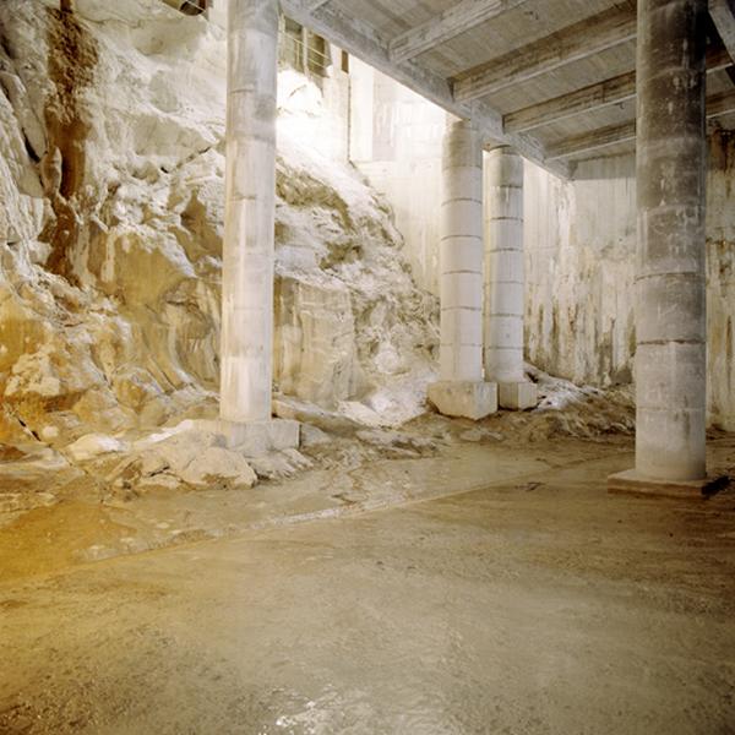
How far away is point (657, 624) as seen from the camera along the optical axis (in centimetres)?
322

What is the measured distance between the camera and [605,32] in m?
10.6

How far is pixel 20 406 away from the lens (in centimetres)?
891

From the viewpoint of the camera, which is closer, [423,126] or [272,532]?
[272,532]

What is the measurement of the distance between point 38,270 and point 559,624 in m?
10.1

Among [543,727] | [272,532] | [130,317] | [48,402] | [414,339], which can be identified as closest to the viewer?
[543,727]

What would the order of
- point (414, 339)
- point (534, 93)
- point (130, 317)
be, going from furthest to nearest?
point (414, 339), point (534, 93), point (130, 317)

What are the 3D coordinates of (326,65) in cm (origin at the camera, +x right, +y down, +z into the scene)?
(-123, -909, 1784)

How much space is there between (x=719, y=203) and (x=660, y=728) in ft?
49.0

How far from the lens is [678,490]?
670 centimetres

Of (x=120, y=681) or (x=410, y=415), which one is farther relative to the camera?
(x=410, y=415)

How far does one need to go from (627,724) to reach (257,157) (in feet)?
28.2

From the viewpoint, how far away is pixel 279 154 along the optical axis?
48.3 ft

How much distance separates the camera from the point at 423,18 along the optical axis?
1092 centimetres

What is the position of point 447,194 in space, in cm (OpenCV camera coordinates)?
(186, -401, 1373)

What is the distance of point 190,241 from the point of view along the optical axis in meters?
11.8

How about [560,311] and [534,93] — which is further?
[560,311]

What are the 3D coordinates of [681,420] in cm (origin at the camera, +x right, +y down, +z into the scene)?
(367, 62, 693)

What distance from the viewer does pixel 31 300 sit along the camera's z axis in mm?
9570

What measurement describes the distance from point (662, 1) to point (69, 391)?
9822 millimetres

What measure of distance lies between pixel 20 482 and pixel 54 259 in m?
5.17

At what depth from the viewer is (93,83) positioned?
11.7 meters

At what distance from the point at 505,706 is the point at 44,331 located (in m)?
9.27
